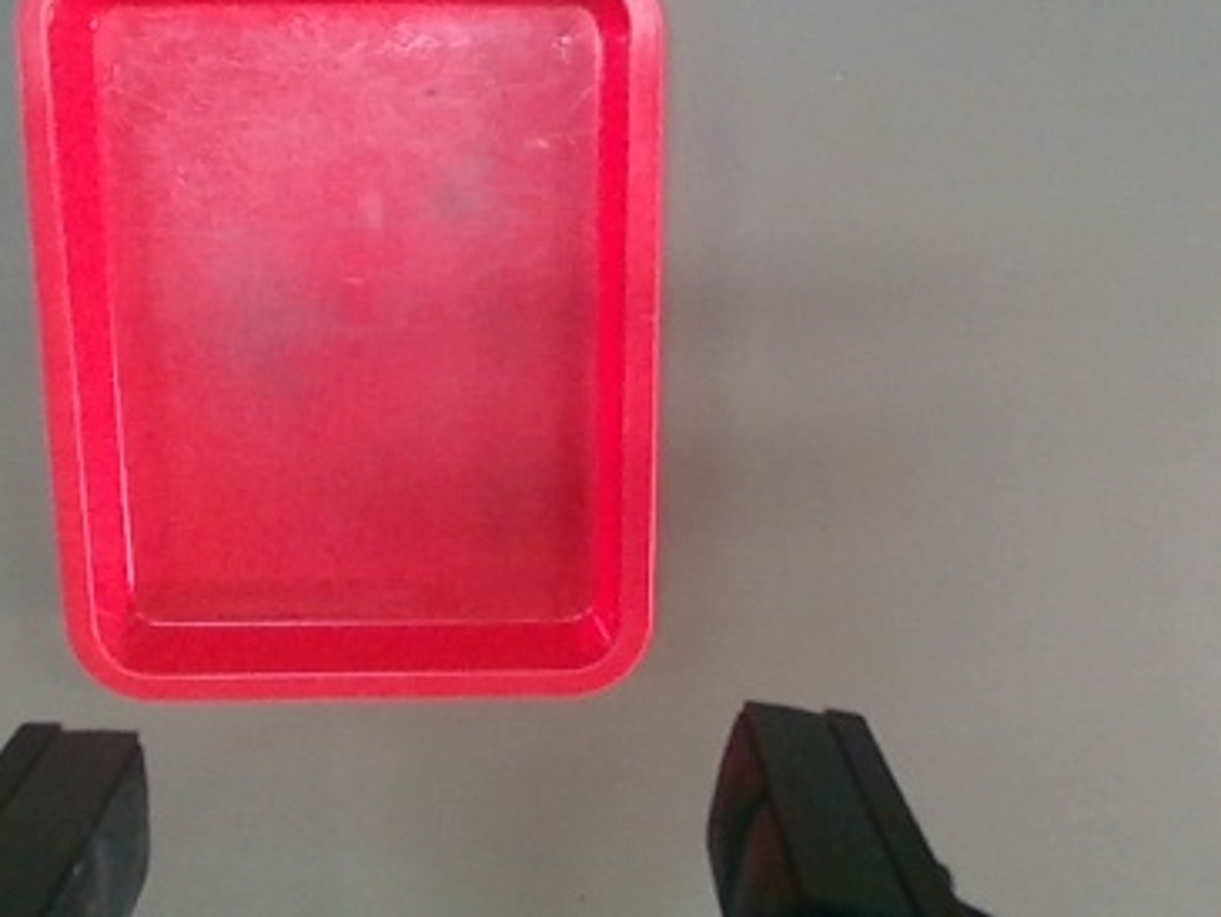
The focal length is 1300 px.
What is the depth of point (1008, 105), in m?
0.567
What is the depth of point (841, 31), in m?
0.559
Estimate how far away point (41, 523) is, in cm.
60.2
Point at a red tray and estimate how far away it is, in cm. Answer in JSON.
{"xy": [342, 312], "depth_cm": 58.0}
